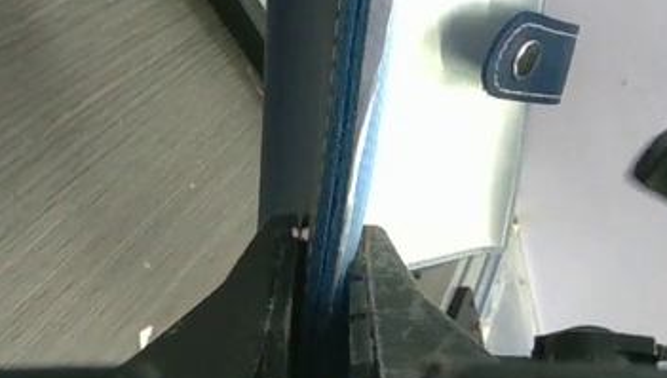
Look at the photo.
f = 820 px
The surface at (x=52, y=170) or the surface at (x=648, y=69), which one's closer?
surface at (x=52, y=170)
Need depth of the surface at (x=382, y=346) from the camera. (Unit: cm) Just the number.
8.7
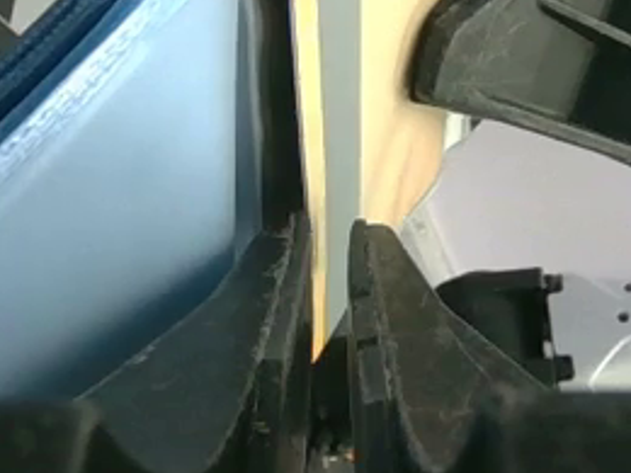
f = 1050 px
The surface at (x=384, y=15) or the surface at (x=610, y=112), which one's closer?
surface at (x=384, y=15)
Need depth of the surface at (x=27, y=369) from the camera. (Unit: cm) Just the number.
11.0
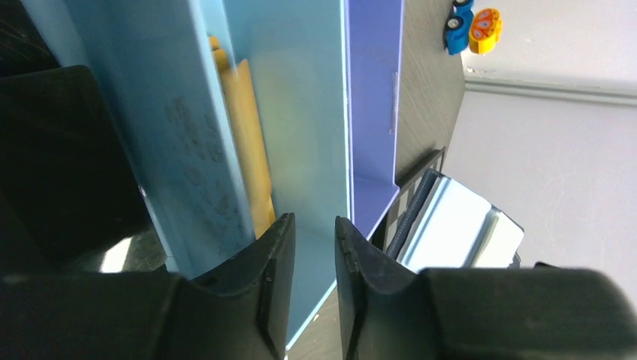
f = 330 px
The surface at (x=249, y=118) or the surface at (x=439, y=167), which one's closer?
surface at (x=249, y=118)
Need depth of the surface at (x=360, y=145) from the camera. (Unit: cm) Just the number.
25.3
